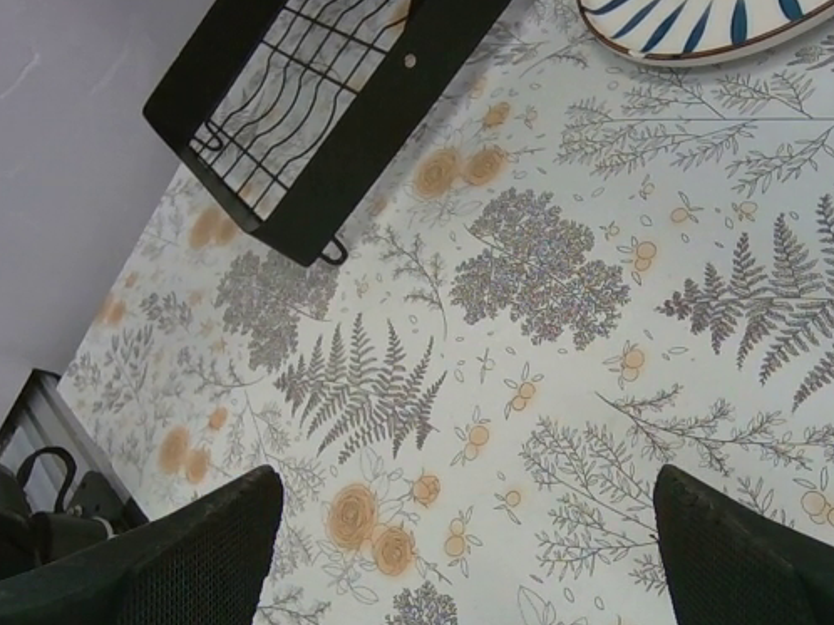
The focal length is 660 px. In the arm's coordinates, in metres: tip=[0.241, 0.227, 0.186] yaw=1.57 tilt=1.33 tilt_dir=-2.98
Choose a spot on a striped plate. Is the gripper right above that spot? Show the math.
Striped plate: pixel (665, 25)
Spot straight below the gripper: (692, 573)
Gap right in the picture ≈ 0.031 m (as if seen from straight overhead; perspective puts the point's pixel left of the landing spot)
Gap up in the picture ≈ 0.294 m
Picture right, in the arm's axes = (cos(yaw), sin(yaw)) = (cos(1.57), sin(1.57)) = (0.001, 1.000)
Picture up, in the arm's axes = (-sin(yaw), cos(yaw)) = (-1.000, 0.001)
Move = gap right · picture right + gap up · picture up = 0.031 · (0.001, 1.000) + 0.294 · (-1.000, 0.001) = (-0.294, 0.031) m
Target = tip + move = (0.241, 0.227) + (-0.294, 0.031) = (-0.053, 0.258) m
Distance to move = √((-0.294)² + 0.031²) = 0.296 m
Lined up (within 0.02 m)? 0.296 ≥ 0.02, so no
